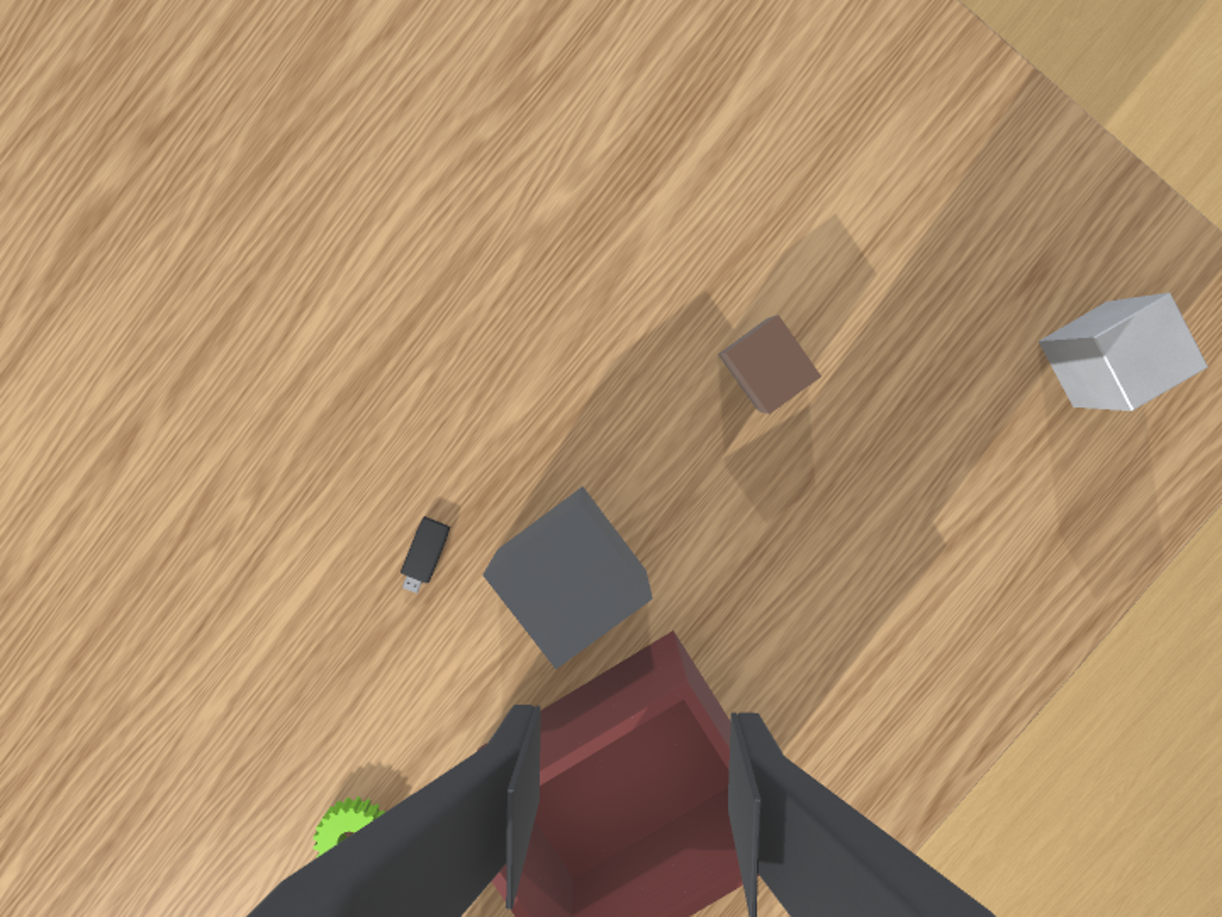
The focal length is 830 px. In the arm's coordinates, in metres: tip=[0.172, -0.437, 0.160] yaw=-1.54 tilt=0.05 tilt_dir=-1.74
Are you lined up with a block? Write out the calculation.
Block: at (569, 578)
Going straight down, the gripper lands at: (614, 522)
Offset right in the image ≈ -0.019 m
Offset up in the image ≈ -0.015 m
Image right, in the arm's axes = (cos(yaw), sin(yaw)) = (cos(-1.54), sin(-1.54)) = (0.031, -1.000)
Image up, in the arm's axes = (-sin(yaw), cos(yaw)) = (1.000, 0.031)
Move = offset right × image right + offset up × image up = -0.019 × (0.031, -1.000) + (-0.015) × (1.000, 0.031) = (-0.016, 0.019) m
New position = tip + move = (0.172, -0.437) + (-0.016, 0.019) = (0.156, -0.418) m
Length of the move = √((-0.016)² + 0.019²) = 0.025 m
Lined up (within 0.02 m)? 0.025 ≥ 0.02, so no
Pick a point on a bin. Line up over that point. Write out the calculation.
Bin: at (632, 795)
Going straight down, the gripper lands at: (614, 522)
Offset right in the image ≈ 0.013 m
Offset up in the image ≈ -0.141 m
Image right, in the arm's axes = (cos(yaw), sin(yaw)) = (cos(-1.54), sin(-1.54)) = (0.031, -1.000)
Image up, in the arm's axes = (-sin(yaw), cos(yaw)) = (1.000, 0.031)
Move = offset right × image right + offset up × image up = 0.013 × (0.031, -1.000) + (-0.141) × (1.000, 0.031) = (-0.141, -0.017) m
New position = tip + move = (0.172, -0.437) + (-0.141, -0.017) = (0.031, -0.454) m
Length of the move = √((-0.141)² + (-0.017)²) = 0.142 m
Lined up before the move (within 0.02 m)? 0.142 ≥ 0.02, so no
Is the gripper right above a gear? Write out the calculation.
Gear: at (343, 822)
Going straight down, the gripper lands at: (614, 522)
Offset right in the image ≈ -0.133 m
Offset up in the image ≈ -0.153 m
Image right, in the arm's axes = (cos(yaw), sin(yaw)) = (cos(-1.54), sin(-1.54)) = (0.031, -1.000)
Image up, in the arm's axes = (-sin(yaw), cos(yaw)) = (1.000, 0.031)
Move = offset right × image right + offset up × image up = -0.133 × (0.031, -1.000) + (-0.153) × (1.000, 0.031) = (-0.157, 0.128) m
New position = tip + move = (0.172, -0.437) + (-0.157, 0.128) = (0.015, -0.309) m
Length of the move = √((-0.157)² + 0.128²) = 0.203 m
Lined up (within 0.02 m)? 0.203 ≥ 0.02, so no
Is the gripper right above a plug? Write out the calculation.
Plug: at (423, 552)
Going straight down, the gripper lands at: (614, 522)
Offset right in the image ≈ -0.094 m
Offset up in the image ≈ -0.015 m
Image right, in the arm's axes = (cos(yaw), sin(yaw)) = (cos(-1.54), sin(-1.54)) = (0.031, -1.000)
Image up, in the arm's axes = (-sin(yaw), cos(yaw)) = (1.000, 0.031)
Move = offset right × image right + offset up × image up = -0.094 × (0.031, -1.000) + (-0.015) × (1.000, 0.031) = (-0.018, 0.094) m
New position = tip + move = (0.172, -0.437) + (-0.018, 0.094) = (0.154, -0.343) m
Length of the move = √((-0.018)² + 0.094²) = 0.096 m
Lined up (within 0.02 m)? 0.096 ≥ 0.02, so no
